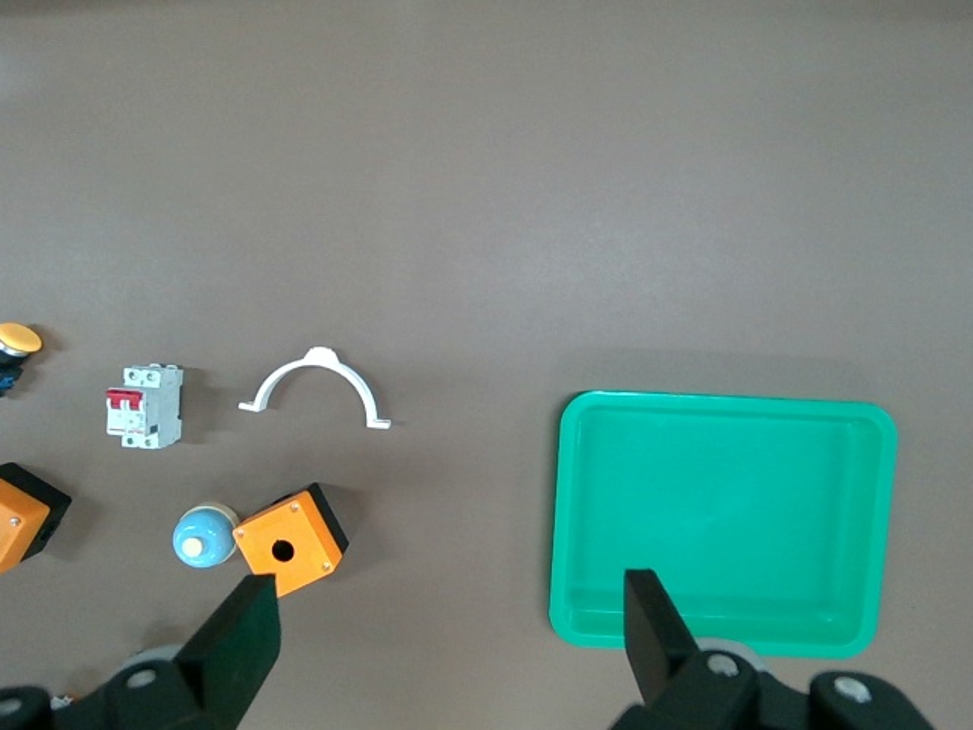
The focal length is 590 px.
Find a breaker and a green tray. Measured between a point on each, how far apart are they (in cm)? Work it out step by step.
Breaker: pixel (143, 406), depth ≈ 53.8 cm
Green tray: pixel (751, 501), depth ≈ 60.2 cm
Difference across the image ≈ 59.6 cm
Depth difference = 60.2 - 53.8 = 6.4 cm
Total distance = √(difference across the image² + depth difference²) = √(59.6² + 6.4²) = 59.9 cm
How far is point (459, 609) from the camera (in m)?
0.619
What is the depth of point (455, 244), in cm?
58.3
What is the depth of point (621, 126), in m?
0.570
